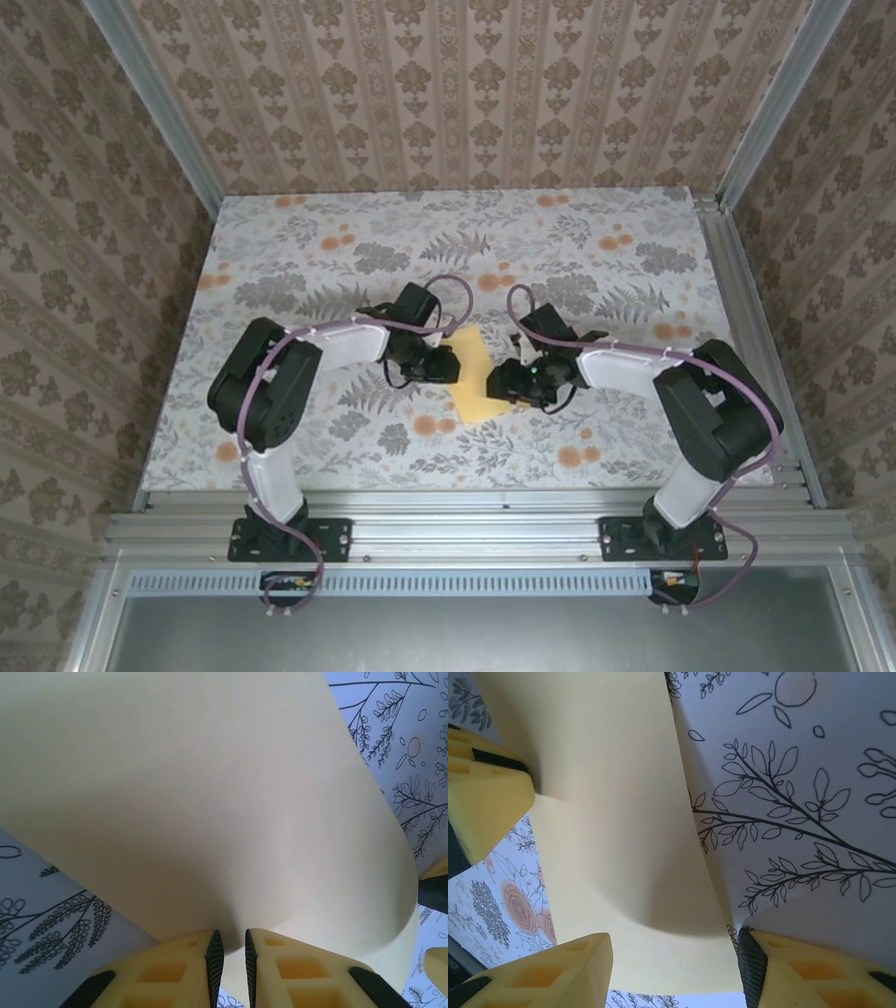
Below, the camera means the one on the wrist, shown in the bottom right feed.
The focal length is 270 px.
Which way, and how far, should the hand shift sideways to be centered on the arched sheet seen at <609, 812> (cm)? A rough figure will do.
left: 3 centimetres
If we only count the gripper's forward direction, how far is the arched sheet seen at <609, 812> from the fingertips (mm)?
approx. 34 millimetres
